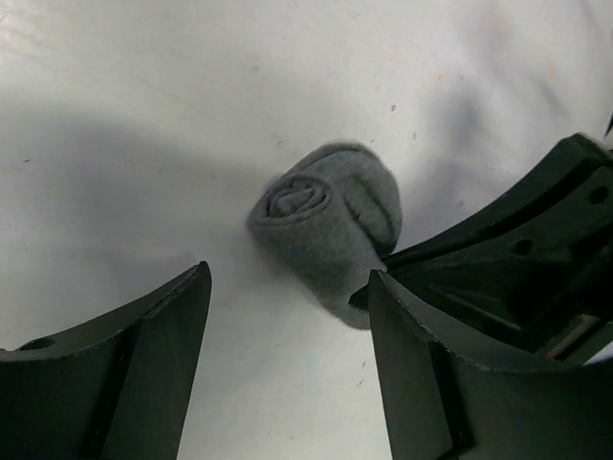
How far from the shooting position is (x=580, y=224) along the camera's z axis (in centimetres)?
14.8

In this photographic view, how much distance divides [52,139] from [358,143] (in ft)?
0.455

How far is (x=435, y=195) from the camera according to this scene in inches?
10.31

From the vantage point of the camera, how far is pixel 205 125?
0.157 metres

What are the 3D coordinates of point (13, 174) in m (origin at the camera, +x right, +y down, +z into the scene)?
(-0.094, -0.018, 0.124)

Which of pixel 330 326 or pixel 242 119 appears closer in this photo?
pixel 242 119

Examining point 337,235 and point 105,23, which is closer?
point 105,23

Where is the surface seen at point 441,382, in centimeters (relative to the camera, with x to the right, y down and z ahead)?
(2.4, 2.7, 7.0)

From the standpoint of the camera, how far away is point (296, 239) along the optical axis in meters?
0.172

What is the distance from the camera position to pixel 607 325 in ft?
0.525

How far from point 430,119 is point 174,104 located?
0.513 ft

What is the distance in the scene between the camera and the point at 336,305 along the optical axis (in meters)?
0.199

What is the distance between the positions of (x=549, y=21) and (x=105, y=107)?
1.034 ft

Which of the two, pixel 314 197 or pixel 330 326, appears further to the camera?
pixel 330 326

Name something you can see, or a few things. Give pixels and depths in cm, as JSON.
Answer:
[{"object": "grey sock", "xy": [331, 222], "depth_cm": 17.0}]

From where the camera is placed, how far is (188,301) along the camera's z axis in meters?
0.120

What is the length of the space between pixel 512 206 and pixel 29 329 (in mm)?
202

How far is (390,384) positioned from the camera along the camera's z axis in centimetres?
11.1
